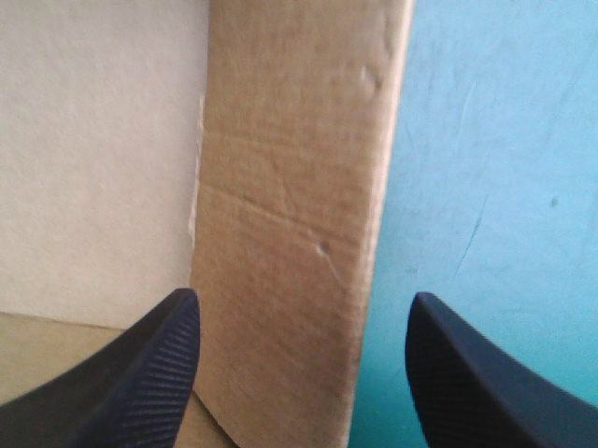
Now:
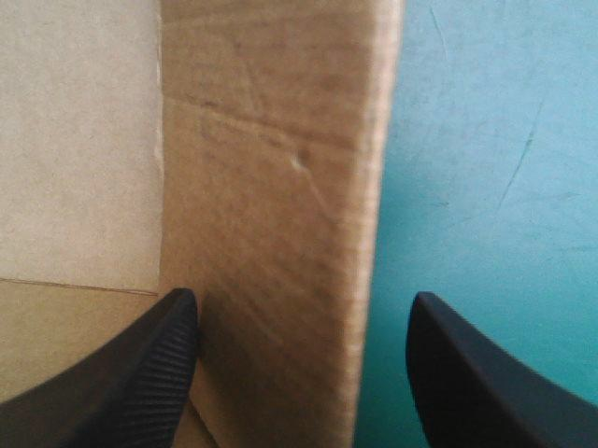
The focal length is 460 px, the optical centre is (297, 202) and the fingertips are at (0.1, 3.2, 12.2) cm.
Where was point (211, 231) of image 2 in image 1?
[244, 289]
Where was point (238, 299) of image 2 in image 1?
[268, 338]
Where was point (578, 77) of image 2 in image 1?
[512, 179]
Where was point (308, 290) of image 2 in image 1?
[325, 332]
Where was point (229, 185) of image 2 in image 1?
[263, 258]
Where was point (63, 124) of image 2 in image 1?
[120, 196]
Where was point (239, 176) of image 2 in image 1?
[273, 253]
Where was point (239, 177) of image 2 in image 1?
[273, 254]
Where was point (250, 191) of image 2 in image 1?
[282, 264]
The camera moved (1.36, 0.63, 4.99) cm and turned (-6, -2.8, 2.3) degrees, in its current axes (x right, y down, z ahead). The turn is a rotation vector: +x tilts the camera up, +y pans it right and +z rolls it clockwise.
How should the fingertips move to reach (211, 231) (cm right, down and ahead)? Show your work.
Same point in image 1: (244, 289)
Lens distortion: small
Without the rotation = (244, 289) rotated by (6, 2.8, -2.3) degrees = (270, 241)
Shift in x = 270 − 211 = 59 px
Pixels from centre = 270 − 297 = -27 px
Depth = (focal length × move right − pixels from centre × move ahead) / shift = (460 × 1.36 − (-27) × 4.99) / 59 = (625.6 − (-134.73)) / 59 = 760.33 / 59 = 12.9 cm
Right of the camera = (x − centre x) × depth / focal length = (211 − 297) × 12.9 / 460 = -2.4 cm
Down from the camera = (y − centre y) × depth / focal length = (231 − 202) × 12.9 / 460 = 0.8 cm
Offset = (right, down, depth) − fingertips = (-2.4, 0.8, 12.9) − (0.1, 3.2, 12.2) = (-2.5, -2.4, 0.7) cm
Would closing now pinch that exact spot? no
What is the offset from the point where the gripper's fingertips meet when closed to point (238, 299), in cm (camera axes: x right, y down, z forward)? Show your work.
Same point in image 1: (268, 338)
Lens distortion: small
Without the rotation = (268, 338) rotated by (6, 2.8, -2.3) degrees = (295, 287)
Shift in x = 295 − 238 = 57 px
Pixels from centre = 295 − 297 = -2 px
Depth = (focal length × move right − pixels from centre × move ahead) / shift = (460 × 1.36 − (-2) × 4.99) / 57 = (625.6 − (-9.98)) / 57 = 635.58 / 57 = 11.2 cm
Right of the camera = (x − centre x) × depth / focal length = (238 − 297) × 11.2 / 460 = -1.4 cm
Down from the camera = (y − centre y) × depth / focal length = (299 − 202) × 11.2 / 460 = 2.4 cm
Offset = (right, down, depth) − fingertips = (-1.4, 2.4, 11.2) − (0.1, 3.2, 12.2) = (-1.5, -0.8, -1.0) cm
Would closing now pinch that exact spot? maybe
